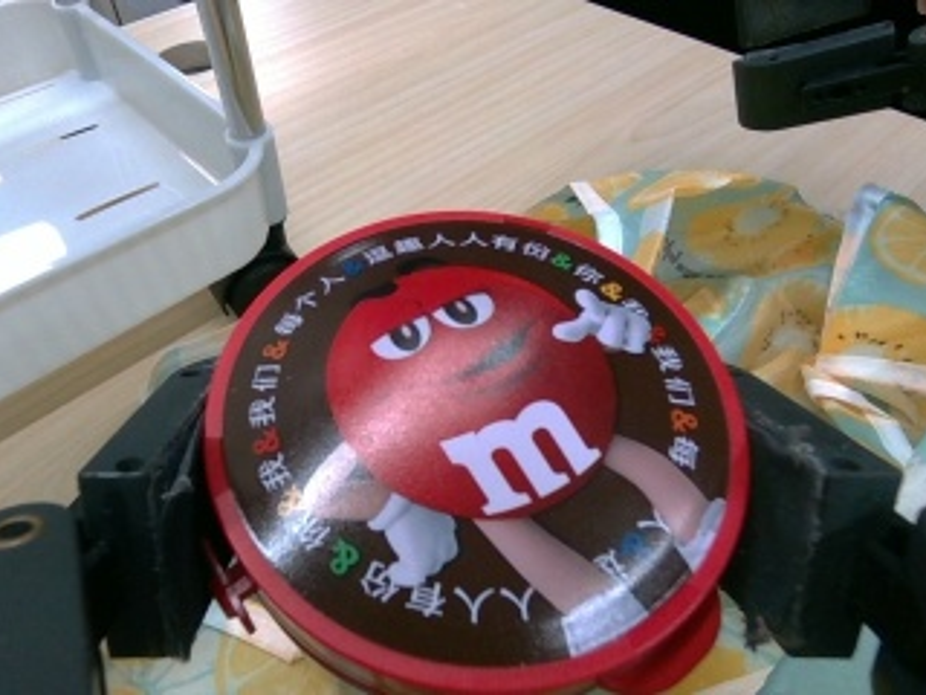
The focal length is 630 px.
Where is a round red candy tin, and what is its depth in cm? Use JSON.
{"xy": [476, 438], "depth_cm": 7.6}
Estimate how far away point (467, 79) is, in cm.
39.2
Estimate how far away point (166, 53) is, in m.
0.431
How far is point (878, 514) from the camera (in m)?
0.067
